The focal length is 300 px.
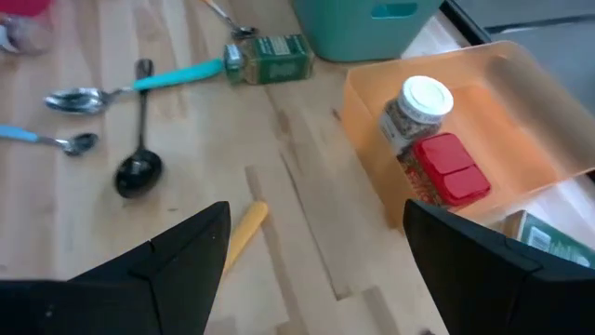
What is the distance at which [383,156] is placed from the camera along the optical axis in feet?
0.967

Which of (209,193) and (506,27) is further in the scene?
(506,27)

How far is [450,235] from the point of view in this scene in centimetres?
8.0

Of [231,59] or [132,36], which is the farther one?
[132,36]

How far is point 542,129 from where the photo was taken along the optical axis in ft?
1.283

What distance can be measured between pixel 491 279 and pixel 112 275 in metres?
0.080

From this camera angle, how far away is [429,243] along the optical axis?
0.296 feet

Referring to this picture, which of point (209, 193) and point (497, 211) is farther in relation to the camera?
point (497, 211)

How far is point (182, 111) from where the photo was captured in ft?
1.155

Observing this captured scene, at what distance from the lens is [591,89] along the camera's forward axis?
1885mm

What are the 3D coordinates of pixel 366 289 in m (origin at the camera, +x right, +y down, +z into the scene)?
(0.065, 0.114, 0.277)

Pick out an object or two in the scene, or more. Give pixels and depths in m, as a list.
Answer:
- white-lidded jar (412,111): 0.252 m
- red box (450,172): 0.250 m

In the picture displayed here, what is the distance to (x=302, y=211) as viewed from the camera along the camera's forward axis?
0.308m

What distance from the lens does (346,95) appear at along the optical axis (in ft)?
1.086

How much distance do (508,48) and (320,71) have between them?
0.246 meters

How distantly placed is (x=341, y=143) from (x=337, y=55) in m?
0.134

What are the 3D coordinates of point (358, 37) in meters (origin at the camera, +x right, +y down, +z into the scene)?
(0.079, -0.162, 0.382)

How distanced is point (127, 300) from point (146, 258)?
0.050 ft
